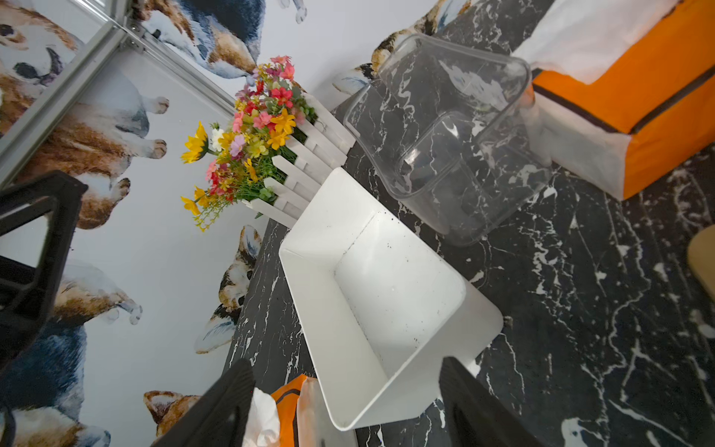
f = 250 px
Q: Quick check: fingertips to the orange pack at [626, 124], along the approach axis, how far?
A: The gripper's remaining advance to be level with the orange pack at [626, 124] is 10.3 centimeters.
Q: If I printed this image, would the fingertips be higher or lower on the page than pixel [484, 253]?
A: The fingertips are lower in the image.
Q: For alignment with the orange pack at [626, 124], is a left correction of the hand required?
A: No.
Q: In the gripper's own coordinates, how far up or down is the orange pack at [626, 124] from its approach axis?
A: The gripper's vertical error to the orange pack at [626, 124], expressed in its own frame, is 7.1 centimeters up.
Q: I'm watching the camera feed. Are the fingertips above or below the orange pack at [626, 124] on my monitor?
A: The fingertips appear below the orange pack at [626, 124] in the 2D image.
